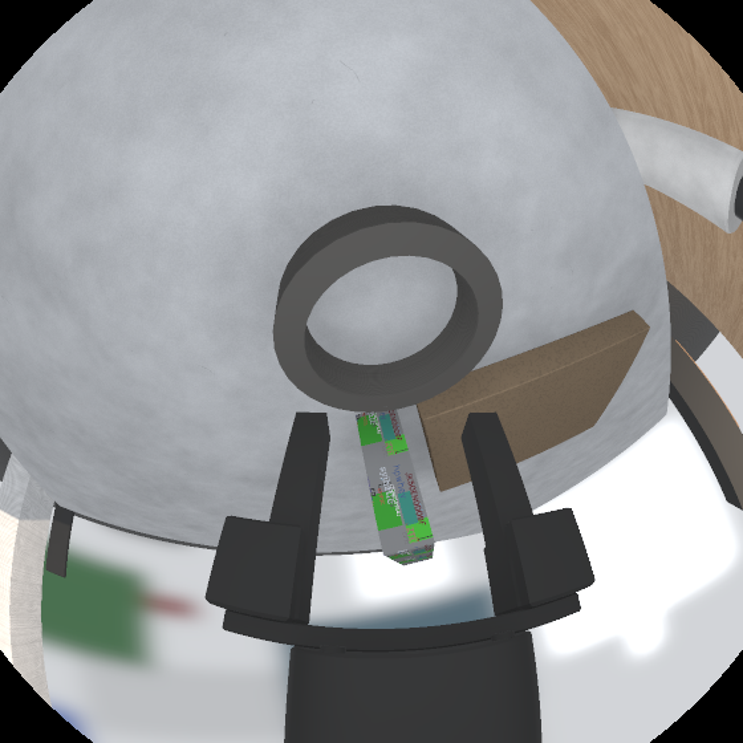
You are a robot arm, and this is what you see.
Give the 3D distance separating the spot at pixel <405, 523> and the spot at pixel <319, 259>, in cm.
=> ~13.4 centimetres.
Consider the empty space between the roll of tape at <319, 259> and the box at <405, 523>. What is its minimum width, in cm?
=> ~2.8 centimetres.
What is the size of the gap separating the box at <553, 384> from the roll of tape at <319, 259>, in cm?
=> ~1.9 centimetres.
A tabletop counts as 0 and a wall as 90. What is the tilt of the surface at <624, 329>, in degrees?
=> ~89 degrees.
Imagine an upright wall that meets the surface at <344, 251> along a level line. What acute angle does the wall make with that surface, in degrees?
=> ~90 degrees.
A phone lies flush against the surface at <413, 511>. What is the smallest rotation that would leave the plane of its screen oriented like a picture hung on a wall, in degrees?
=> ~0 degrees.
